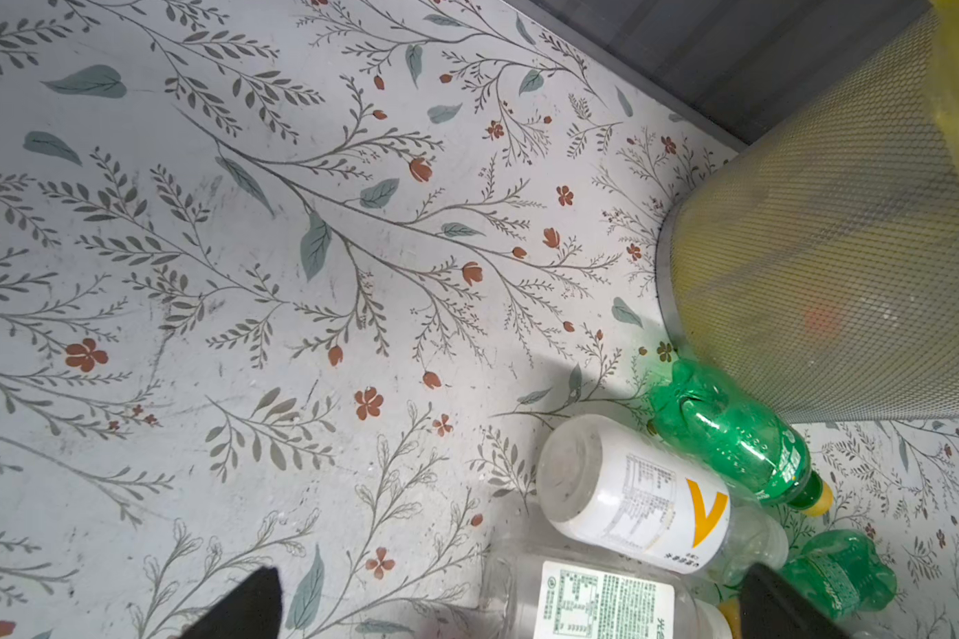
What's the distance between the gripper's fingertips and the white cap at column 716, row 633?
roughly 258 mm
